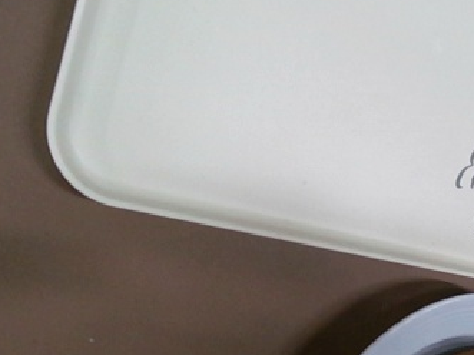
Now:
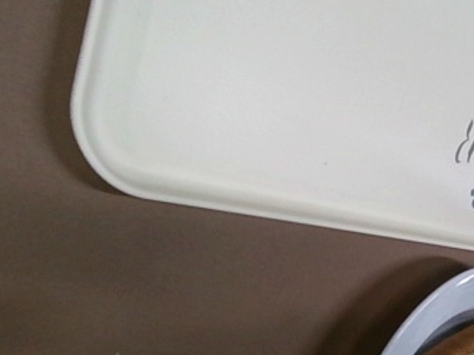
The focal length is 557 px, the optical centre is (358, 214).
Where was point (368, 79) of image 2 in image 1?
[354, 103]
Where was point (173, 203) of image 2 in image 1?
[147, 212]
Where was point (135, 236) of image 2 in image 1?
[109, 239]
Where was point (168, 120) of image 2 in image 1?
[142, 138]
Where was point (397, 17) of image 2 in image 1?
[388, 44]
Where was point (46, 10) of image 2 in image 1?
[34, 43]
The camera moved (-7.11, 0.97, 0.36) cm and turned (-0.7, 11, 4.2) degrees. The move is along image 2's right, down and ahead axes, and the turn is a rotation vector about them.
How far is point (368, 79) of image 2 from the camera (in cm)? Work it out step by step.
Match in image 1: (354, 103)
Lens distortion: small
Corrected for the turn = (354, 103) rotated by (0.7, -11, -4.2) degrees = (237, 98)
Shift in x = 237 - 368 = -131 px
Pixels from centre = 237 - 358 = -121 px
Depth = (focal length * move right - pixels from centre * move ahead) / shift = (557 * (-7.11) - (-121) * 0.36) / (-131) = (-3960.27 - (-43.56)) / (-131) = -3916.71 / (-131) = 29.9 cm
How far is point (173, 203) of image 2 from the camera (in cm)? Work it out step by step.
Match in image 1: (147, 212)
Lens distortion: small
Corrected for the turn = (147, 212) rotated by (0.7, -11, -4.2) degrees = (14, 226)
Shift in x = 14 - 173 = -159 px
Pixels from centre = 14 - 358 = -344 px
Depth = (focal length * move right - pixels from centre * move ahead) / shift = (557 * (-7.11) - (-344) * 0.36) / (-159) = (-3960.27 - (-123.84)) / (-159) = -3836.43 / (-159) = 24.1 cm
